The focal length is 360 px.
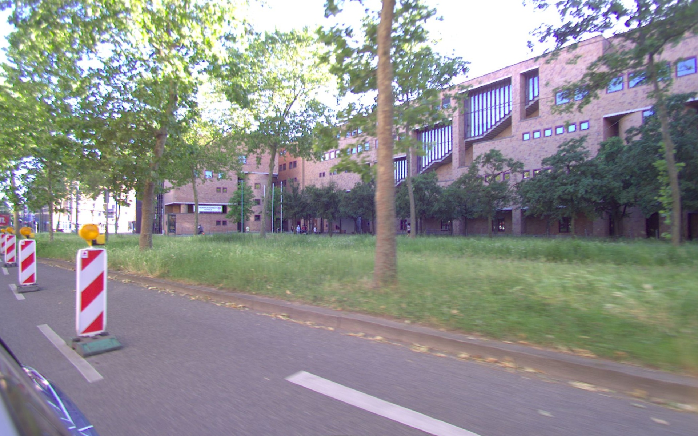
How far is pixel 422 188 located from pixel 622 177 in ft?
44.4

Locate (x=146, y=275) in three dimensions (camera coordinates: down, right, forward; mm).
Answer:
(1510, -5180, 9540)

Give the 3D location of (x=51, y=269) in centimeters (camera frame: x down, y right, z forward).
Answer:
(180, -1032, 1282)

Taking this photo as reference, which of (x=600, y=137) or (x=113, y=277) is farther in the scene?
(x=600, y=137)

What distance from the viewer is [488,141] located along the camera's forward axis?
46380 mm

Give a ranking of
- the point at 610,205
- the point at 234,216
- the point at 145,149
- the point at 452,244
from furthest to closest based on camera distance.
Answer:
the point at 234,216
the point at 610,205
the point at 452,244
the point at 145,149

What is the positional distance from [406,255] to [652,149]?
1668 cm

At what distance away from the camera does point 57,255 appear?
1514 cm

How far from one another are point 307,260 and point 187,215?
227 feet

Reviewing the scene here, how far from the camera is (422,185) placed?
1203 inches

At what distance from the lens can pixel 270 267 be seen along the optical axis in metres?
8.06

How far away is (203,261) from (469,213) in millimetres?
30737

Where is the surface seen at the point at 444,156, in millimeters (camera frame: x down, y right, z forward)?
(-8611, 14834, 53157)

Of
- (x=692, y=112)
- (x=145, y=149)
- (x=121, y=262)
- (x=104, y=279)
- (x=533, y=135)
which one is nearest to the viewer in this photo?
(x=104, y=279)

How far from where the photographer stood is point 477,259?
44.3ft

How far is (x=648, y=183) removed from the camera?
22.6m

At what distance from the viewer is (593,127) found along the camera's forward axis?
3746cm

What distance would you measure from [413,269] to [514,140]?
42994 mm

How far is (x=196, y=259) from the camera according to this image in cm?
989

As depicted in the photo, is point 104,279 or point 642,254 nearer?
point 104,279

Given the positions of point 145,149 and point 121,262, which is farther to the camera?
point 145,149

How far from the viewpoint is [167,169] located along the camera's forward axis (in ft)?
51.3

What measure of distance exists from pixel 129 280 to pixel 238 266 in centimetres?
365
